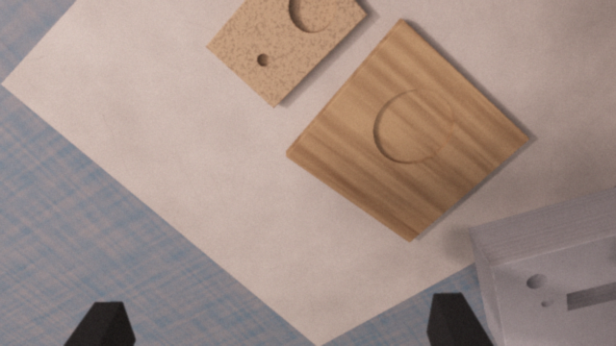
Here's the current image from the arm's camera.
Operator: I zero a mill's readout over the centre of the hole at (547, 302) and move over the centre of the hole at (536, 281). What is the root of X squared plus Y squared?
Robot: Approximately 2 cm.
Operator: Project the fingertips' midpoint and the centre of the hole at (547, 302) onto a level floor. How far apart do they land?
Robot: Approximately 19 cm.
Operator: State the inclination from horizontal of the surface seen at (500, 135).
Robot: Approximately 0 degrees.
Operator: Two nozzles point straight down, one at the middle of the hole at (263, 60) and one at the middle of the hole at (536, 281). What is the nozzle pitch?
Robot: Approximately 21 cm.
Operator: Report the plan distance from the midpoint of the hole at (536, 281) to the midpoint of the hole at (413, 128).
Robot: Approximately 12 cm.
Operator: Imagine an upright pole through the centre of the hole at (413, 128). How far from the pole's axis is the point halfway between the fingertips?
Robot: Approximately 7 cm.
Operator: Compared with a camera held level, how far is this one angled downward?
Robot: Approximately 61 degrees.
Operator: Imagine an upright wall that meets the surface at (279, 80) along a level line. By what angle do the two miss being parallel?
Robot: Approximately 90 degrees.
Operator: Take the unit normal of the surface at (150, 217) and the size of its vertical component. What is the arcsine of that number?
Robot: Approximately 89 degrees.
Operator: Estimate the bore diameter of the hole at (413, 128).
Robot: Approximately 5 cm.
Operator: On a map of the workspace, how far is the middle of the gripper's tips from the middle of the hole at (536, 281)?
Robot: Approximately 17 cm.
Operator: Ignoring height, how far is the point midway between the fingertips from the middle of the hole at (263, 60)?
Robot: Approximately 5 cm.
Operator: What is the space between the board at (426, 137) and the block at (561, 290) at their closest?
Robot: Approximately 3 cm.
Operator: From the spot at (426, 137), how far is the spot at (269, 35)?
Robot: Approximately 11 cm.
